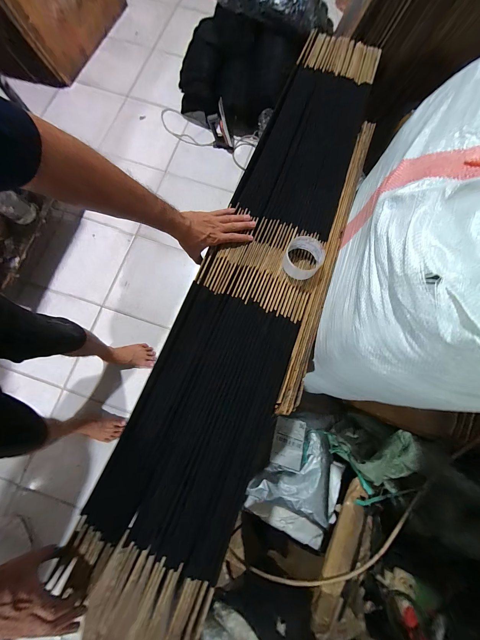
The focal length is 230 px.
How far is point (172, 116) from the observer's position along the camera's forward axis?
1.358 metres

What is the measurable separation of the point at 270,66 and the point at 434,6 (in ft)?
1.945

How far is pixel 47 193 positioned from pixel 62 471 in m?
1.198

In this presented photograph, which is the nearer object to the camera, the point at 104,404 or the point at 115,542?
the point at 115,542

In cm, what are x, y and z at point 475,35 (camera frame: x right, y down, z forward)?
(74.7, -90.3, 73.8)

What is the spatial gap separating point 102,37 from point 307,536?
274.2 centimetres

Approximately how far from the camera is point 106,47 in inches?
58.74

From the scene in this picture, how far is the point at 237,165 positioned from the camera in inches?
49.85

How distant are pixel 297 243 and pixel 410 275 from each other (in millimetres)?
285

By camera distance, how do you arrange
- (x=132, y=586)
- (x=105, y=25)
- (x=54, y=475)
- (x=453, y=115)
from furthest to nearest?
(x=105, y=25), (x=54, y=475), (x=132, y=586), (x=453, y=115)

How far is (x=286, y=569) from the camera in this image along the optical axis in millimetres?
758

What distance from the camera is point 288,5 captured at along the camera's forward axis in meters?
0.943

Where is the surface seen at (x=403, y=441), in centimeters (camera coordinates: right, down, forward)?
(45.3, 33.6, 64.4)

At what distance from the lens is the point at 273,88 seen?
1.122 metres

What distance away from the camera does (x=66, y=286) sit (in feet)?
3.769

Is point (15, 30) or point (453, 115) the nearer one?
point (453, 115)

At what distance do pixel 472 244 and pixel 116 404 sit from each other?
3.976 ft

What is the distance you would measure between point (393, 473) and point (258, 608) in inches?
18.97

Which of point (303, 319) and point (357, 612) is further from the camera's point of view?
point (357, 612)

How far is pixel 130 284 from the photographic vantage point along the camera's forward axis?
117.2cm

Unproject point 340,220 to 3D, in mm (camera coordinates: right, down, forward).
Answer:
(238, -235, 550)

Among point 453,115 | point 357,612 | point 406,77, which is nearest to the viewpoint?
point 453,115

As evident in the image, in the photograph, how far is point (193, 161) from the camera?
4.327 ft
